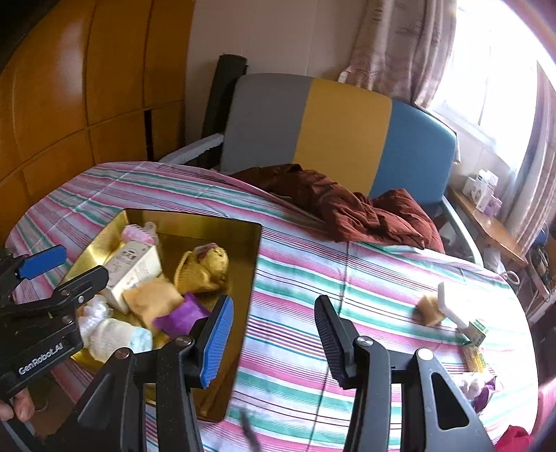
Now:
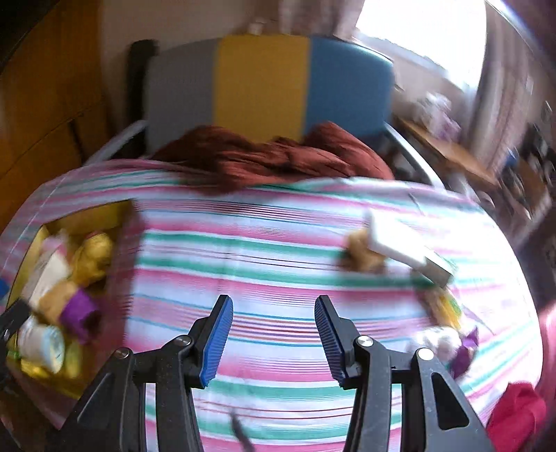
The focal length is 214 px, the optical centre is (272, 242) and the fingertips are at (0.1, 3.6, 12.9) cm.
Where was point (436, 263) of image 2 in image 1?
[475, 325]
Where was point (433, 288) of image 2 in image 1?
[470, 345]
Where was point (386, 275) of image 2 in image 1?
[441, 331]
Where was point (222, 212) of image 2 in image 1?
[329, 258]
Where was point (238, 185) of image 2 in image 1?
[344, 237]
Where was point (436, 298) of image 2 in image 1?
[471, 352]
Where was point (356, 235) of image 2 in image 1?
[428, 298]
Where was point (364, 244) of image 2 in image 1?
[435, 306]
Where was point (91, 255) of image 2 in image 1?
[209, 265]
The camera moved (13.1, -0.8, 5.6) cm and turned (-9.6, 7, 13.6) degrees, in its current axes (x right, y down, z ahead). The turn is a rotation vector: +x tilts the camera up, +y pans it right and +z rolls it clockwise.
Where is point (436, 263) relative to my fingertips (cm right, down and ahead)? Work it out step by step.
In image 1: (475, 325)
Lens distortion: too large to triangulate
Depth by eye ≈ 23.8 cm
Right of the camera ≈ 23.3 cm
Down from the camera ≈ 2.9 cm
Offset = (right, down, depth) - fingertips = (23.3, 2.9, 23.8) - (0.1, 3.6, 12.9) = (23.2, -0.7, 10.9) cm
Would the fingertips close on that exact spot? no
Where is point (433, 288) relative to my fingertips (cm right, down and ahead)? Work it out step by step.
In image 1: (470, 345)
Lens distortion: too large to triangulate
Depth by eye ≈ 23.9 cm
Right of the camera ≈ 23.2 cm
Down from the camera ≈ 6.6 cm
Offset = (right, down, depth) - fingertips = (23.2, 6.6, 23.9) - (0.1, 3.6, 12.9) = (23.1, 3.0, 11.0) cm
Would the fingertips close on that exact spot? no
